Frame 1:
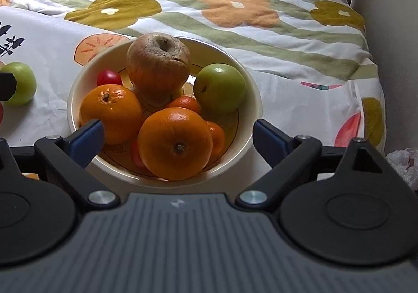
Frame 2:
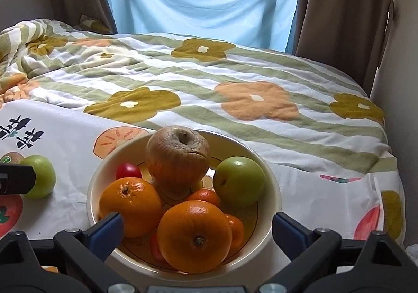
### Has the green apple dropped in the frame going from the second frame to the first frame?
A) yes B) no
B)

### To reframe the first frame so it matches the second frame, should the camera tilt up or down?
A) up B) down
A)

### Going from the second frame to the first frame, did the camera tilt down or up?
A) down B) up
A)

